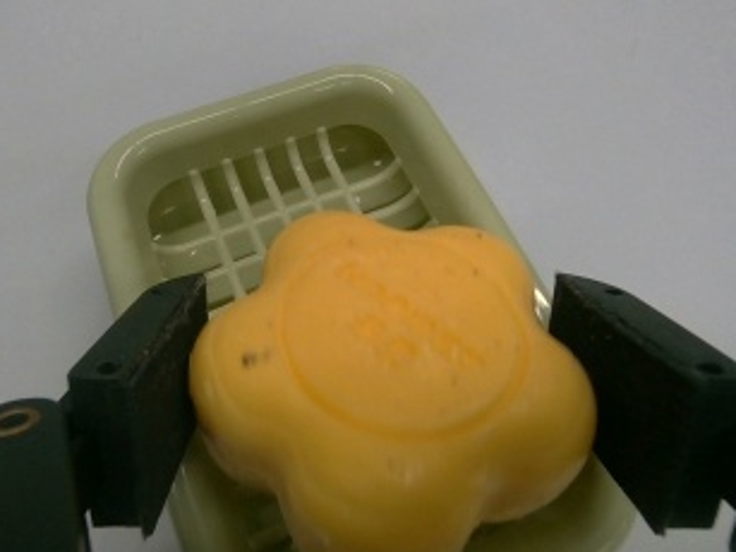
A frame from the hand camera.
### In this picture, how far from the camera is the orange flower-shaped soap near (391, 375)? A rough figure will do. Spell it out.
seven centimetres

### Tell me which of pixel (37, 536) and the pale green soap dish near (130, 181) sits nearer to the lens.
pixel (37, 536)

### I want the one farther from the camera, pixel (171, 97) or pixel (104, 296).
pixel (171, 97)

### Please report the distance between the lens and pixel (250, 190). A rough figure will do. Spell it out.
thirteen centimetres

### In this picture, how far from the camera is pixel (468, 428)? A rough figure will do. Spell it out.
seven centimetres

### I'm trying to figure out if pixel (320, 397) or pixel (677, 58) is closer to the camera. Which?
pixel (320, 397)

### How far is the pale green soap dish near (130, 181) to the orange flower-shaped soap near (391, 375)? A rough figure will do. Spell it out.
eight centimetres

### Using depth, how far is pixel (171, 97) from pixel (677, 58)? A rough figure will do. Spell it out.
seventeen centimetres

